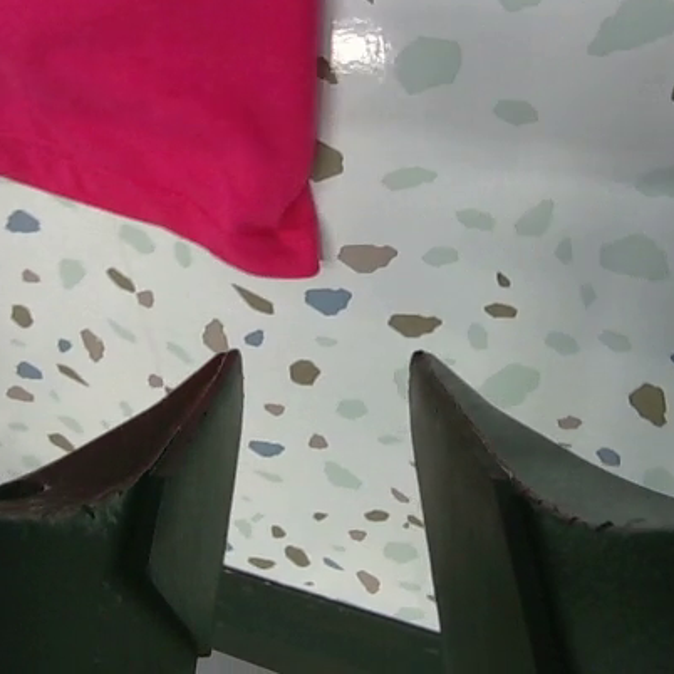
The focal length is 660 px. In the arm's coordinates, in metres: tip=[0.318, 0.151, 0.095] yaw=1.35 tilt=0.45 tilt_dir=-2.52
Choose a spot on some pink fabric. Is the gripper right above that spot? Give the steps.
Pink fabric: pixel (94, 36)
Going straight down, the gripper lands at: (407, 217)
Gap right in the image ~ -0.090 m
Gap up in the image ~ 0.053 m
Image right, in the arm's axes = (cos(yaw), sin(yaw)) = (cos(1.35), sin(1.35)) = (0.219, 0.976)
Image up, in the arm's axes = (-sin(yaw), cos(yaw)) = (-0.976, 0.219)
Move = gap right * image right + gap up * image up = -0.090 * (0.219, 0.976) + 0.053 * (-0.976, 0.219) = (-0.071, -0.076) m
Goal = tip + move = (0.318, 0.151) + (-0.071, -0.076) = (0.247, 0.075) m
Length of the move = sqrt((-0.071)**2 + (-0.076)**2) = 0.104 m
Lined up (within 0.02 m)? 0.104 >= 0.02, so no
